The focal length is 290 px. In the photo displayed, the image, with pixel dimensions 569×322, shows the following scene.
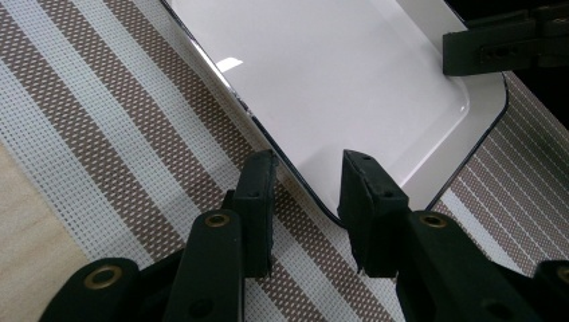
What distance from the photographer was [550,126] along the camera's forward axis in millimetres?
229

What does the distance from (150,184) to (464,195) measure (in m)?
0.163

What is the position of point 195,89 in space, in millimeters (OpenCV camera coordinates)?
(-39, -32, 129)

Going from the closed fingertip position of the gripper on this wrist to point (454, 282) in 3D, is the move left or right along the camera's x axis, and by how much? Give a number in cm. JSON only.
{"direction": "right", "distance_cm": 1.9}

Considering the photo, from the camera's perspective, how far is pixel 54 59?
0.371ft

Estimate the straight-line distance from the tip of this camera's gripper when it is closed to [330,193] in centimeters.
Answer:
1.3

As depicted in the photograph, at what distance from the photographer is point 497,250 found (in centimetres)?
15.7

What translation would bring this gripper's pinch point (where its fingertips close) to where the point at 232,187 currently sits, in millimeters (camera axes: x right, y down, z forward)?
(-31, 4, 5)

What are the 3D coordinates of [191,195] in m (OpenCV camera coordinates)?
(-0.035, 0.013, 0.111)

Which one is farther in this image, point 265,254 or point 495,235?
point 495,235

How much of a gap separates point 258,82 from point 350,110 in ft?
0.170

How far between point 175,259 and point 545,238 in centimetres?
21.5

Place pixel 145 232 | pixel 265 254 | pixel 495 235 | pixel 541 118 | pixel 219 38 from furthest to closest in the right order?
pixel 541 118 > pixel 495 235 > pixel 219 38 > pixel 145 232 > pixel 265 254

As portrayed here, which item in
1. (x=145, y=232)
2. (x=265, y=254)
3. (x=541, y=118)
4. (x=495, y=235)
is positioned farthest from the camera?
(x=541, y=118)

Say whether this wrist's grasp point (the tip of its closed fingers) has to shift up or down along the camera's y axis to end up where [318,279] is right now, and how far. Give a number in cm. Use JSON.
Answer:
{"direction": "down", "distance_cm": 4.1}

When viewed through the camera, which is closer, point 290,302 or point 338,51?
point 290,302

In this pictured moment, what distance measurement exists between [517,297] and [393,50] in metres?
0.164

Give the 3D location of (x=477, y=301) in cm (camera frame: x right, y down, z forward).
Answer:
(3.1, 2.3, 4.6)

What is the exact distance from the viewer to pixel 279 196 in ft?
0.402

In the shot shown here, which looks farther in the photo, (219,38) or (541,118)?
(541,118)

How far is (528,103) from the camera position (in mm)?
230

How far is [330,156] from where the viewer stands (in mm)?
129

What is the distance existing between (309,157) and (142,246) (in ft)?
0.231

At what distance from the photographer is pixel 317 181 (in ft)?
0.391

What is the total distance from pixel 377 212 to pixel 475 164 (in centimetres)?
14.4

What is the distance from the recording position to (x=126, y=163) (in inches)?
4.25

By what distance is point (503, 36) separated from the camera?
0.470ft
